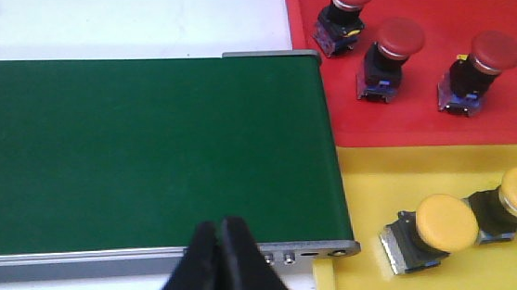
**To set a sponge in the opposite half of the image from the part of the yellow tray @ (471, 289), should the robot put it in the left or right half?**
left

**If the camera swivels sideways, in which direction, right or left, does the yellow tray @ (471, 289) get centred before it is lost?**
right

